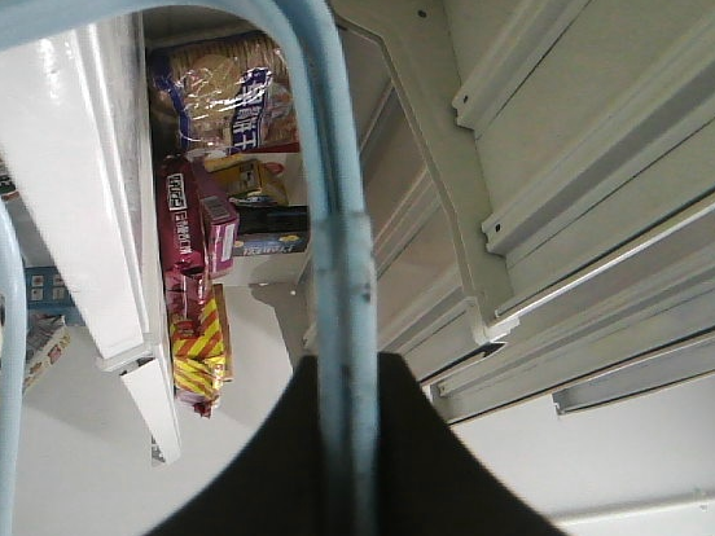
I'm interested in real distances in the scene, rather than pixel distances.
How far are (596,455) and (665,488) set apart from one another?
174 millimetres

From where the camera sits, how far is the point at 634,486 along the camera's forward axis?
1.588 meters

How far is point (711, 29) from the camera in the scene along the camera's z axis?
0.290 meters

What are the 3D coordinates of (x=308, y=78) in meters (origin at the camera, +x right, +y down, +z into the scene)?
(-0.007, -0.028, 0.093)

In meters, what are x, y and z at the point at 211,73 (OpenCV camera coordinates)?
(-0.136, -0.182, 0.589)

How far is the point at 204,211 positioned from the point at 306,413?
614mm

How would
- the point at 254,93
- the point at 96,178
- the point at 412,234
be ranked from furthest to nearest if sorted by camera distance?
the point at 412,234
the point at 254,93
the point at 96,178

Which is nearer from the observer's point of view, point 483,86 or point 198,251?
point 483,86

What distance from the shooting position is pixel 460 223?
52.3 centimetres

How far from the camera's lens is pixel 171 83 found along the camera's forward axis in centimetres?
57.7

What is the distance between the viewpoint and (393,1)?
0.595 meters

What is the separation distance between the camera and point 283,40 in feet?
0.307

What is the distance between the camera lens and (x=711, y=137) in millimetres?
314

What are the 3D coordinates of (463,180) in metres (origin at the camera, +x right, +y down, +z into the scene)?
(0.089, -0.074, 0.537)

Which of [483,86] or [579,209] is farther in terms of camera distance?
[483,86]

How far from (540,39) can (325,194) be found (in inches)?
15.45

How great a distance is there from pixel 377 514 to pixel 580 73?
37.9 centimetres

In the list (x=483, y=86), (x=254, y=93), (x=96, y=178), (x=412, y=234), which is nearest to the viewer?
(x=96, y=178)

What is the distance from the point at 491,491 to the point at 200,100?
0.570m

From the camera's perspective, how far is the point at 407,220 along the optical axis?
0.756 meters

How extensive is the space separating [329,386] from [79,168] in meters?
0.144

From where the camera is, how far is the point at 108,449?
1267mm

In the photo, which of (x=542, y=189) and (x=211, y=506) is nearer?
(x=211, y=506)
